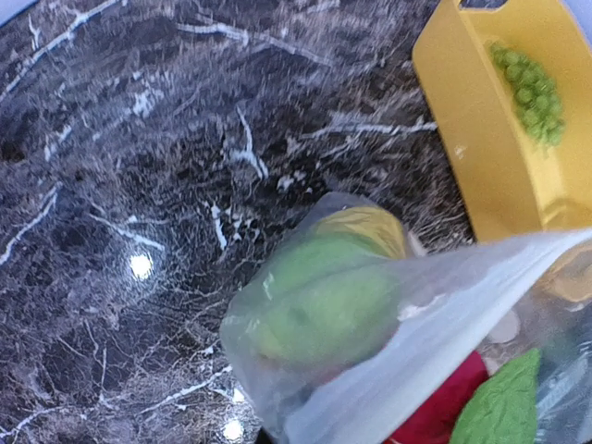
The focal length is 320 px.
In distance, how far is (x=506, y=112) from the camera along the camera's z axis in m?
0.183

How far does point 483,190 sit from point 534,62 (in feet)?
0.717

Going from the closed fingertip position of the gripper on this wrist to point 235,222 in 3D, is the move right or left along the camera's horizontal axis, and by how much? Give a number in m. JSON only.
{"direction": "left", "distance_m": 0.049}

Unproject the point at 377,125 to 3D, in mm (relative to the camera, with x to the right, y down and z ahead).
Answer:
(88, -96, 293)

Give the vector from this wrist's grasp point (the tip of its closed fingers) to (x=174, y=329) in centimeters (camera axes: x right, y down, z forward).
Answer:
(-10.7, 4.3, 17.5)

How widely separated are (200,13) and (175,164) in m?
0.170

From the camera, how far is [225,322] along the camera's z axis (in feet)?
0.848

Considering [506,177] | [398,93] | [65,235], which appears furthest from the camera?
[398,93]

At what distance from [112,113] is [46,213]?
0.122m

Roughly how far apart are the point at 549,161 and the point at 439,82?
0.689 ft

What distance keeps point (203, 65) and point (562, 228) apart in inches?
17.74

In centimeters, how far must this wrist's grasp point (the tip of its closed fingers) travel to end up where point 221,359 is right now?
20.3

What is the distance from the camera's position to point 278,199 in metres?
0.281

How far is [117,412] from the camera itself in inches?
10.13

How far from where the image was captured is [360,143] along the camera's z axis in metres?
0.290

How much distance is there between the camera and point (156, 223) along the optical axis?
26.9 cm

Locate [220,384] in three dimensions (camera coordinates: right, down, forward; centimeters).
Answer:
(-6.4, 15.2, 27.0)

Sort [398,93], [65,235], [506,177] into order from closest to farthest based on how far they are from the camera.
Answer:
[506,177] → [65,235] → [398,93]

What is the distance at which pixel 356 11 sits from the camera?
29.6 centimetres

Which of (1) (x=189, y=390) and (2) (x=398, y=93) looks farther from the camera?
(2) (x=398, y=93)

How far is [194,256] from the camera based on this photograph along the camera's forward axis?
272mm

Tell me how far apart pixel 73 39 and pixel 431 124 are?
0.412 metres

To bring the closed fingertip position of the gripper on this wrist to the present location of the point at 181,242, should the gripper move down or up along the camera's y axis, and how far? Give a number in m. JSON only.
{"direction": "up", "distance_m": 0.037}

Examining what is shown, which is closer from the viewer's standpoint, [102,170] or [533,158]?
[102,170]

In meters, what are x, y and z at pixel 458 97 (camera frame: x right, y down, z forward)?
(0.149, -0.110, 0.237)

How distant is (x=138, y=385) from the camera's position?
0.858 feet

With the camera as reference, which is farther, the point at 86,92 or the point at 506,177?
the point at 86,92
